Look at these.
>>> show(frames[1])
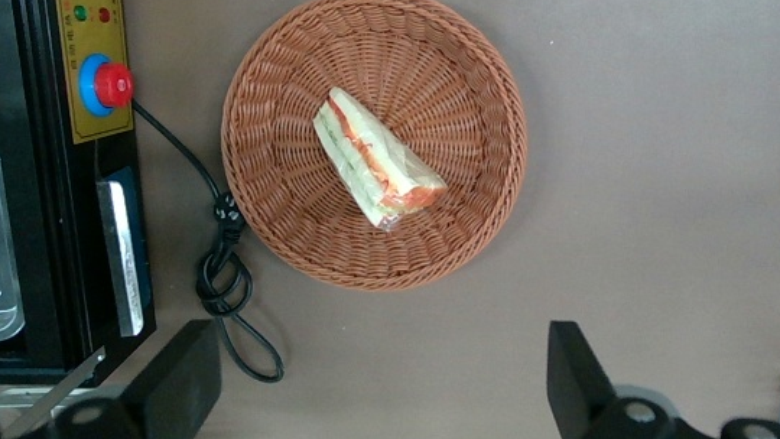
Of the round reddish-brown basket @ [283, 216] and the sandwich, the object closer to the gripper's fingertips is the sandwich.
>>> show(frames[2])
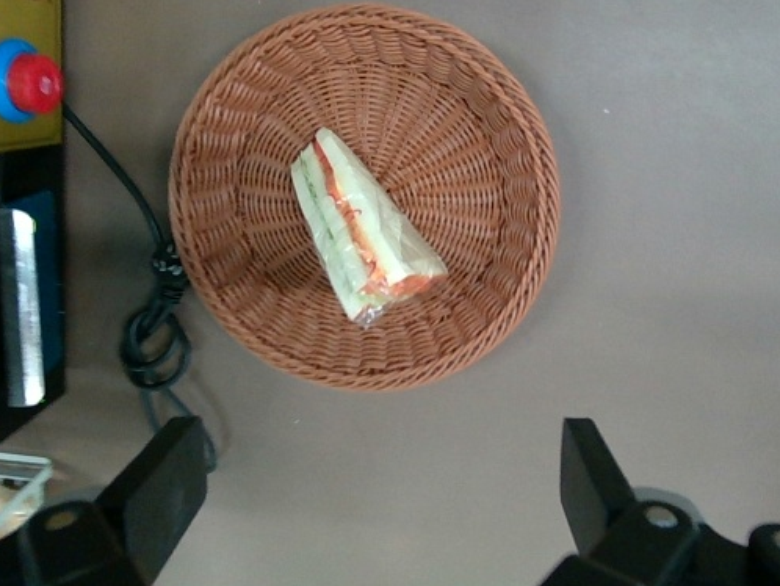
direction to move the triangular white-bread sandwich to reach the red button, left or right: left
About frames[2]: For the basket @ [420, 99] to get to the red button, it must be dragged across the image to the left.
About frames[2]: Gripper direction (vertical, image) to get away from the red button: down.
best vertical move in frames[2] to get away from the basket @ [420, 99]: down
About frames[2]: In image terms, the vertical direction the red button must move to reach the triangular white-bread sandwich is down.
